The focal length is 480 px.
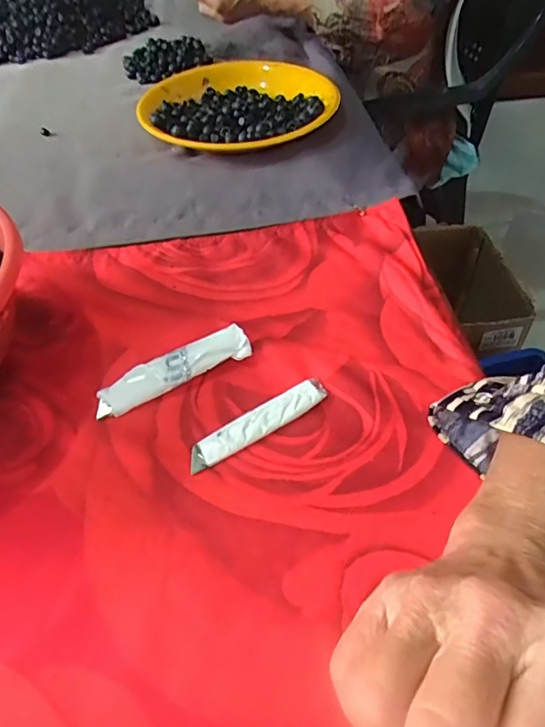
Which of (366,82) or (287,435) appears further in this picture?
(366,82)

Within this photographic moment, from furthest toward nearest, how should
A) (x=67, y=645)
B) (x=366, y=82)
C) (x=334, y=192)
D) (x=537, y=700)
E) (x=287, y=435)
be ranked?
(x=366, y=82)
(x=334, y=192)
(x=287, y=435)
(x=67, y=645)
(x=537, y=700)

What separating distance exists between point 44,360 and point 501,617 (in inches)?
13.73

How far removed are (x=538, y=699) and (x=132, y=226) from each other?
47.7cm

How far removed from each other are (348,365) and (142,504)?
17.3 cm

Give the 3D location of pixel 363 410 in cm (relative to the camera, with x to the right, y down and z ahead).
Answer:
(6.4, 3.3, 34.0)

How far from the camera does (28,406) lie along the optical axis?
35.3 cm

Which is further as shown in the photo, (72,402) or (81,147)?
(81,147)

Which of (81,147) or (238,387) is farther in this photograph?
(81,147)

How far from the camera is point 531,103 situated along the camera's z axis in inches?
65.33

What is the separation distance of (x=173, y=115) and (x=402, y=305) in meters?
0.39

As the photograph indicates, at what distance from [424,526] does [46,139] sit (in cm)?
63.8

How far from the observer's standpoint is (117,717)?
0.24 metres

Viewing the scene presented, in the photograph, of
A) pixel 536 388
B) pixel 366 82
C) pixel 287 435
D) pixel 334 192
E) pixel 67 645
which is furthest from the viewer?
pixel 366 82

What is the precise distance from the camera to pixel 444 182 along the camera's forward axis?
827 millimetres

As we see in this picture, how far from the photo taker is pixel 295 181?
512 mm

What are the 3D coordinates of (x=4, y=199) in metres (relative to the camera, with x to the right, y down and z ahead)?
(-0.284, -0.173, 0.512)

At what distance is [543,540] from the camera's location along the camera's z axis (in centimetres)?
20.8

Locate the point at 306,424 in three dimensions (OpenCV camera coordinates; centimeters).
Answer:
(2.4, 4.3, 33.9)

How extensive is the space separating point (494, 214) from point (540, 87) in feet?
1.64

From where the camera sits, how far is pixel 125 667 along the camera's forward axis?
25.0 centimetres

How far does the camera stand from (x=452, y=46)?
71.2 cm

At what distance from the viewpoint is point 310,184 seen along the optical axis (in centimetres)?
51.0
